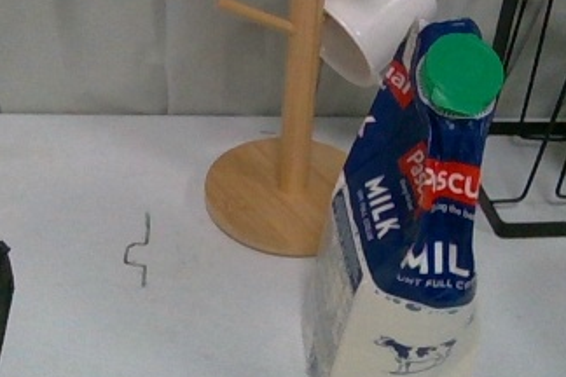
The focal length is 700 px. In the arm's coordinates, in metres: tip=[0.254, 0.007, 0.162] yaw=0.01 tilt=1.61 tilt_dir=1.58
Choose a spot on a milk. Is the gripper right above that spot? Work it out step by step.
Milk: pixel (413, 233)
Where the gripper would land: below the image
Error right in the image ≈ 0.072 m
Error up in the image ≈ 0.142 m
Image right, in the arm's axes = (cos(yaw), sin(yaw)) = (cos(0.01), sin(0.01)) = (1.000, 0.010)
Image up, in the arm's axes = (-sin(yaw), cos(yaw)) = (-0.010, 1.000)
Move = error right × image right + error up × image up = 0.072 × (1.000, 0.010) + 0.142 × (-0.010, 1.000) = (0.071, 0.143) m
New position = tip + move = (0.254, 0.007) + (0.071, 0.143) = (0.325, 0.150) m
Distance to move = √(0.071² + 0.143²) = 0.160 m
Lined up (within 0.02 m)? 0.160 ≥ 0.02, so no
